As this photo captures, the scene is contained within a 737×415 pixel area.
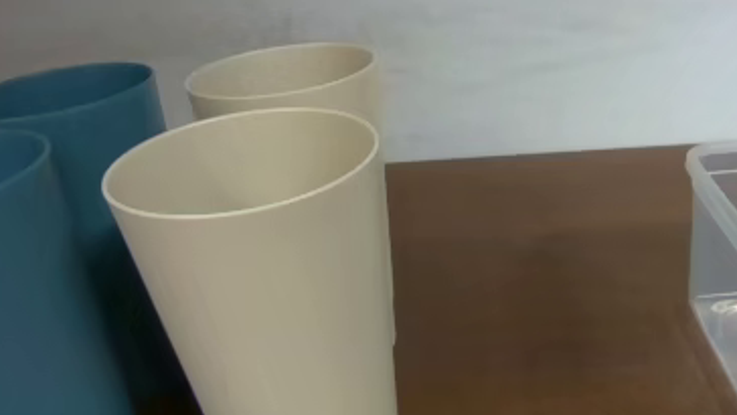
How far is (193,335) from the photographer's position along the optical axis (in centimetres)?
21.7

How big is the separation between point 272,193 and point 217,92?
0.263 feet

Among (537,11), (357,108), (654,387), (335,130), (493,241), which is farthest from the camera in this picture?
(537,11)

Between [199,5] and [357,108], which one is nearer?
[357,108]

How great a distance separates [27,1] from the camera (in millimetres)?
619

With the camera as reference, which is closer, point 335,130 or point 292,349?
point 292,349

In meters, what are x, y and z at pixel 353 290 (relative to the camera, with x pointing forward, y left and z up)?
(0.218, 0.004, -0.028)

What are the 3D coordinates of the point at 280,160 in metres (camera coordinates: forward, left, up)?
(0.270, 0.034, 0.018)

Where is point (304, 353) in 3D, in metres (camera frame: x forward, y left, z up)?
(0.217, 0.020, -0.048)

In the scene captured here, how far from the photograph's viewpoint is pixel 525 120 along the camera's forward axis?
610mm

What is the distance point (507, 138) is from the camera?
621mm

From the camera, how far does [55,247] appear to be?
25.4 centimetres

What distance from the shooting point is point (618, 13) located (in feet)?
1.822

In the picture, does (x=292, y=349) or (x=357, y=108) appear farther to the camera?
(x=357, y=108)

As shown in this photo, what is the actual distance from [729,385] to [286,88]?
27.9 cm

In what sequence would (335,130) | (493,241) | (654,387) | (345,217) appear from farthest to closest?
(493,241)
(654,387)
(335,130)
(345,217)

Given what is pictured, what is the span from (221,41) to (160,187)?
1.300 feet

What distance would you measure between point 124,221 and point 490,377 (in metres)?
0.221

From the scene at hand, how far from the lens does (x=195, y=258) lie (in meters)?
0.197

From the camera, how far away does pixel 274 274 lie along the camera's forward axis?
20.0 centimetres

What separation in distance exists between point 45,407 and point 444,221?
12.75 inches

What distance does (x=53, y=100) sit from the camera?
0.352 m

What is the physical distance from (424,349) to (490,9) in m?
0.325
